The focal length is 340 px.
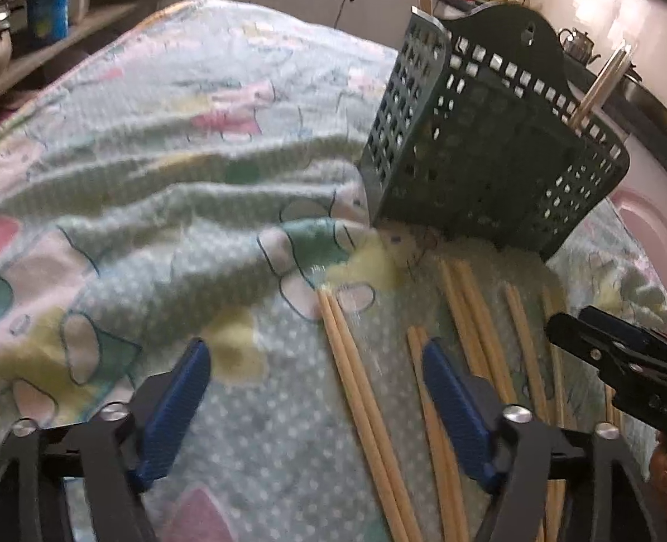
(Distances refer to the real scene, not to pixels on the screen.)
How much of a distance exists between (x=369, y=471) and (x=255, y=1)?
1661 millimetres

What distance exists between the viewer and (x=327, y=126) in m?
0.259

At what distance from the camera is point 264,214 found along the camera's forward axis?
0.179m

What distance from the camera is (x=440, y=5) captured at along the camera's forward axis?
1.162m

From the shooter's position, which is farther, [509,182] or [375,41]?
[375,41]

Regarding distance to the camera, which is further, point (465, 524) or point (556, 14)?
point (556, 14)

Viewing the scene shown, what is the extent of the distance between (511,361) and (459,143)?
12.6 cm

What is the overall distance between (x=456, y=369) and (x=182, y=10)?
555mm

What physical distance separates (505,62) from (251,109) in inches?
7.77

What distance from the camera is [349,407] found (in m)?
0.134

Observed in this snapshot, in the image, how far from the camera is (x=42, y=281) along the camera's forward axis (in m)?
0.114

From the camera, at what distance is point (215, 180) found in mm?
182

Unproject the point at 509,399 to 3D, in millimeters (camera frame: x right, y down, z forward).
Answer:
(93, 68, 155)

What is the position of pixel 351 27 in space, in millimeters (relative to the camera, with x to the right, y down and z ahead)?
(101, -1107, 1288)

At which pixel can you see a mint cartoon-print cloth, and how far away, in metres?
(119, 171), 0.163 metres

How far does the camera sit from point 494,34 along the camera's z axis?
0.566 ft

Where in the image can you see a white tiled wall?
[660, 53]

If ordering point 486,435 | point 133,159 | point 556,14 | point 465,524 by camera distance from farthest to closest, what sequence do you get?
1. point 556,14
2. point 133,159
3. point 465,524
4. point 486,435

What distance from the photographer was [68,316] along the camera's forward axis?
0.104 m
